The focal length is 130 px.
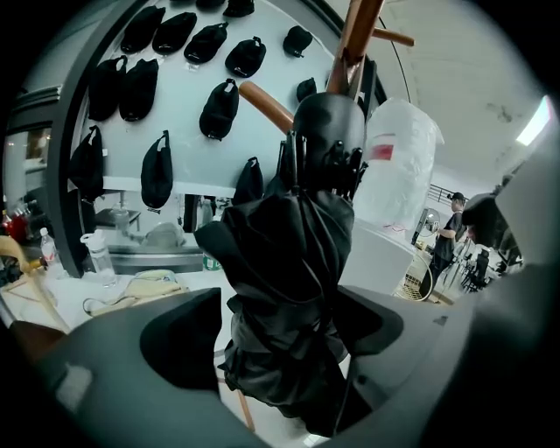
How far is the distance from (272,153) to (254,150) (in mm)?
106

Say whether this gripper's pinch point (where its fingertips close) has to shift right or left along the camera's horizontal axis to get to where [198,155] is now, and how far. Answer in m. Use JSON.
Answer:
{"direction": "left", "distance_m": 0.350}

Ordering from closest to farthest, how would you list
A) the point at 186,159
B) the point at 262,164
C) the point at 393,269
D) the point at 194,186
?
the point at 393,269 < the point at 186,159 < the point at 194,186 < the point at 262,164

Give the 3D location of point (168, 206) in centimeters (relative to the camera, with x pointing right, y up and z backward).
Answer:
(-62.8, 9.0, -60.6)

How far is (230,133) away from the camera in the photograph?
0.496 m

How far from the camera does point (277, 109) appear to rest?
93mm

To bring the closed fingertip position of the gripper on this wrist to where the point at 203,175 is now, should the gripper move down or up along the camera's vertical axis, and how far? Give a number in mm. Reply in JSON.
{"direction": "up", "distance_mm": 260}

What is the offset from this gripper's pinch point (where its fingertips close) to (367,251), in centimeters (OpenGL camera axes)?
(25.5, -3.3, -24.2)

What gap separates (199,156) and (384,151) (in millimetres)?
686

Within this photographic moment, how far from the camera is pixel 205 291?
87 millimetres

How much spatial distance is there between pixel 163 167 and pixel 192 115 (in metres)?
0.241

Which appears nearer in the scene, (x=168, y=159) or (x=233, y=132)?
(x=168, y=159)

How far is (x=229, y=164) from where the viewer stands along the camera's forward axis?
0.554 metres

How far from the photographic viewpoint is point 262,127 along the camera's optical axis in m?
0.560

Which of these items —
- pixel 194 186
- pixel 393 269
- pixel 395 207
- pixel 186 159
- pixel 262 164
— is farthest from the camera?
pixel 262 164

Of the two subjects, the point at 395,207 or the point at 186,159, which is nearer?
the point at 395,207

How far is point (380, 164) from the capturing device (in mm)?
345

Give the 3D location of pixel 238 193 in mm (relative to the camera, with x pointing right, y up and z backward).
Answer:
(-194, 135, -584)

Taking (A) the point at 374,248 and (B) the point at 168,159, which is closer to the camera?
(A) the point at 374,248

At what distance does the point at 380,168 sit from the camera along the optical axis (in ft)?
1.134

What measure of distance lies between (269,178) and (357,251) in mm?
557

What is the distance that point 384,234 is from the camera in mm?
342

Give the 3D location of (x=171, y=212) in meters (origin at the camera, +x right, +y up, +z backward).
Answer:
(-0.634, 0.063, -0.635)

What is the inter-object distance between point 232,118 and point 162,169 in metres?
0.325

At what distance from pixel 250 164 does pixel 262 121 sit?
9.10 inches

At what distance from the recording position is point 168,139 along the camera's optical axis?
0.360 metres

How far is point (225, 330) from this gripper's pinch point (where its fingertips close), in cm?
64.6
